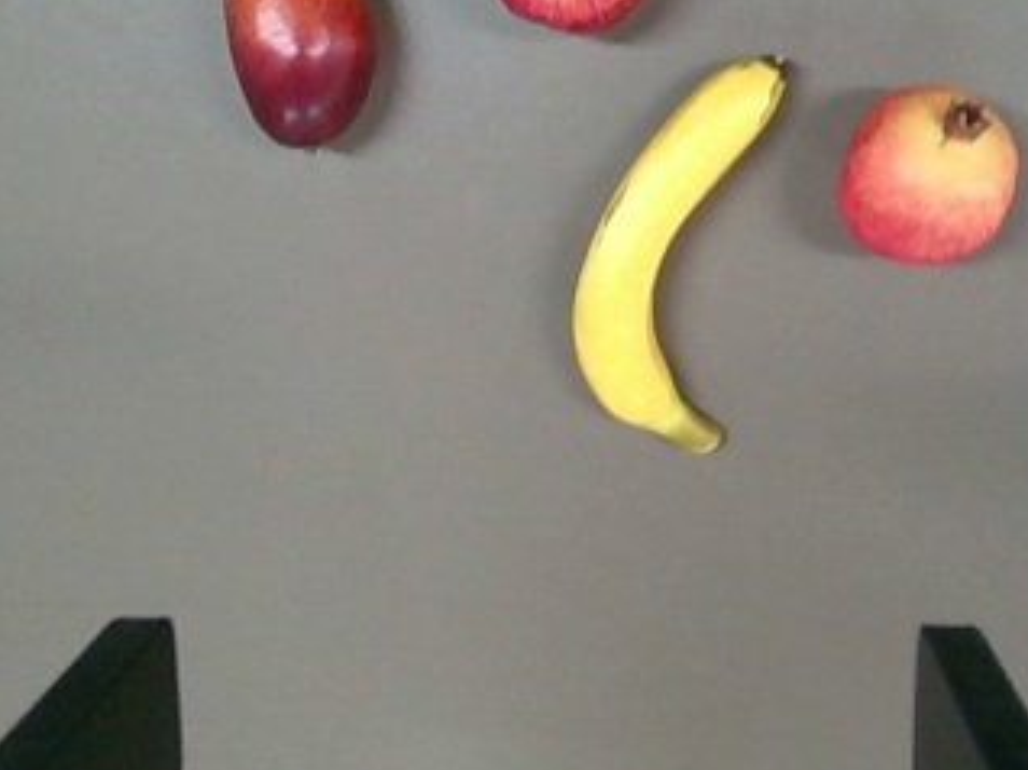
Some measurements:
[request] Would a person facing the camera see the banana near (725,111) to the right of the apple near (926,186)?
[reply] yes
[request] To widen the gap between the apple near (926,186) and the banana near (725,111) by moving only the banana near (725,111), should it be shoved left or right in the image?
[reply] left
